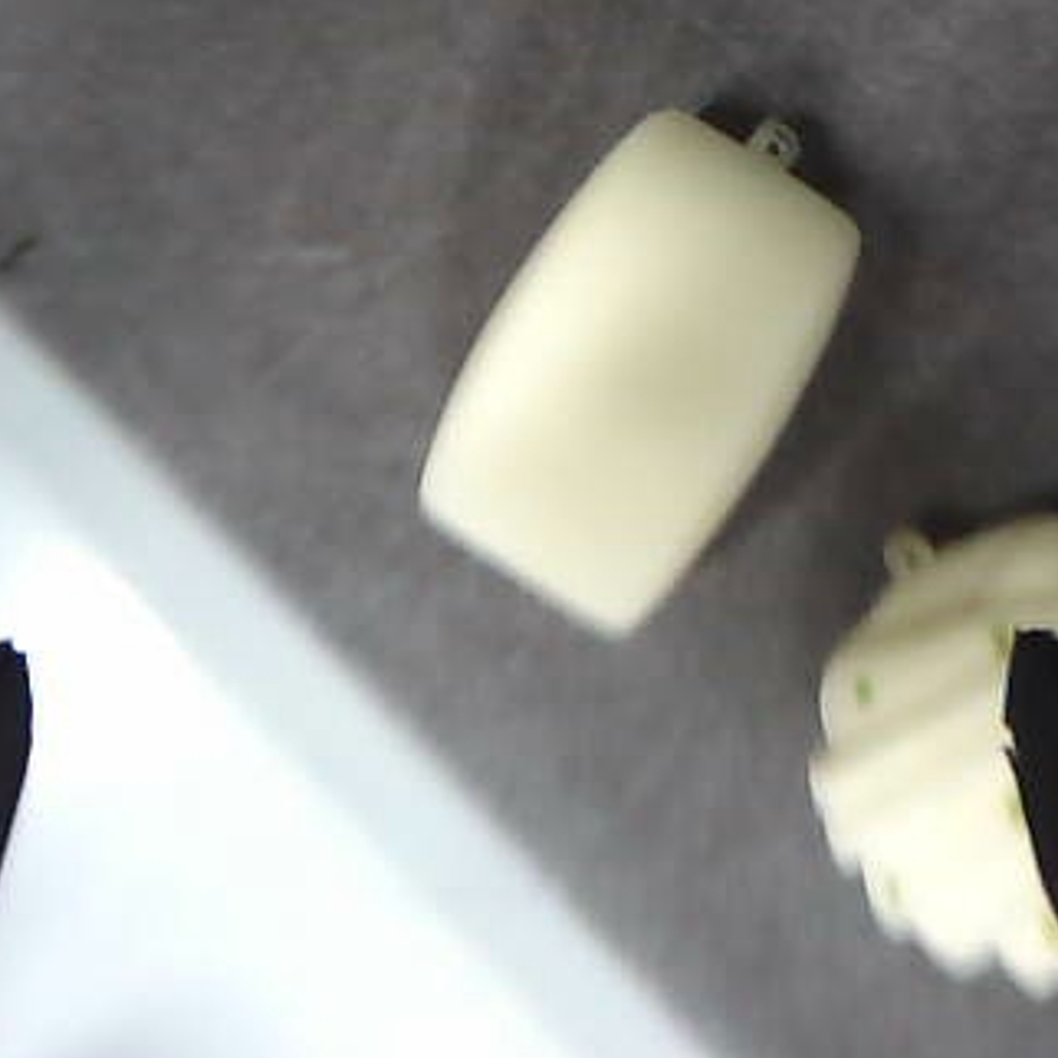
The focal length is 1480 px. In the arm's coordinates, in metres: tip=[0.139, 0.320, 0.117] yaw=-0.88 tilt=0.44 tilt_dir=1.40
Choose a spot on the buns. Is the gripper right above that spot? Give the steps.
Buns: at (645, 372)
Where the gripper would land: (657, 560)
Offset right in the image: about -0.001 m
Offset up in the image: about 0.023 m
Image right, in the arm's axes = (cos(yaw), sin(yaw)) = (cos(-0.88), sin(-0.88)) = (0.637, -0.771)
Image up, in the arm's axes = (-sin(yaw), cos(yaw)) = (0.771, 0.637)
Move = offset right * image right + offset up * image up = -0.001 * (0.637, -0.771) + 0.023 * (0.771, 0.637) = (0.017, 0.015) m
New position = tip + move = (0.139, 0.320) + (0.017, 0.015) = (0.156, 0.335) m
Length of the move = sqrt(0.017^2 + 0.015^2) = 0.023 m
Lined up (within 0.02 m)? 0.023 >= 0.02, so no
